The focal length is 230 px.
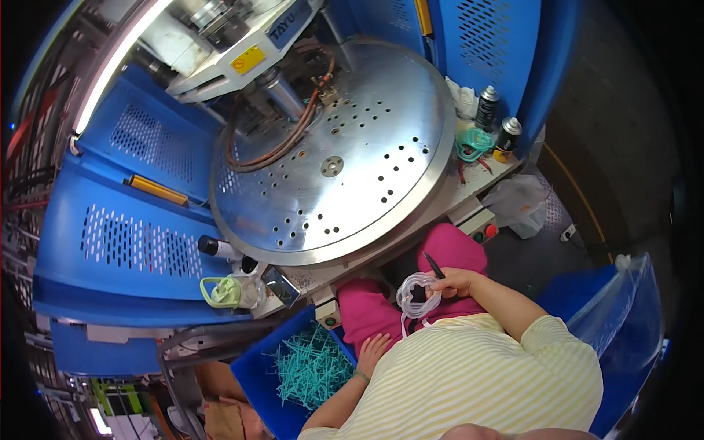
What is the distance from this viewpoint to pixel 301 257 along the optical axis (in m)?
0.633

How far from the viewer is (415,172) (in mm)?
575

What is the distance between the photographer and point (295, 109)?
2.291ft

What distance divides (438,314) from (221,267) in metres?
0.807

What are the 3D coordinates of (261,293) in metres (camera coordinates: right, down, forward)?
(-0.308, 0.250, 0.789)

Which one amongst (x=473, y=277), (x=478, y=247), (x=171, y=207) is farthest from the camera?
(x=171, y=207)

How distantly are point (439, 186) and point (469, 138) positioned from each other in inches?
7.78

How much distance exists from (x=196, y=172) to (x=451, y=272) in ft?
3.830

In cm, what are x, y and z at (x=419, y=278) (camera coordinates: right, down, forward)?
(17.8, 12.0, 49.2)

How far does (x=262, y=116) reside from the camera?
829mm

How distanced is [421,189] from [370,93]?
41.0 centimetres

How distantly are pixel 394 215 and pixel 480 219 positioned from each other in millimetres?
288

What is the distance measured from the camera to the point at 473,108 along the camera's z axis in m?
0.619

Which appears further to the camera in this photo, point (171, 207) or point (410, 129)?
point (171, 207)

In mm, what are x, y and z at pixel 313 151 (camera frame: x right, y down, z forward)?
(-97, -252, 712)

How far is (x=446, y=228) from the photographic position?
0.602 m

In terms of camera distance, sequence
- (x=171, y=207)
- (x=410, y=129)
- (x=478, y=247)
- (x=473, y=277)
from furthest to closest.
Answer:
(x=171, y=207) > (x=410, y=129) > (x=478, y=247) > (x=473, y=277)

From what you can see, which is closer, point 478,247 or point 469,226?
point 478,247

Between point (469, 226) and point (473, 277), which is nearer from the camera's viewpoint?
point (473, 277)

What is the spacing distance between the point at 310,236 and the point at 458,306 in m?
0.443

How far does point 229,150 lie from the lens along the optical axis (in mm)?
895

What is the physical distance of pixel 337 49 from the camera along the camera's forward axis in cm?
85.6

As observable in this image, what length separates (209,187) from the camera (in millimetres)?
899
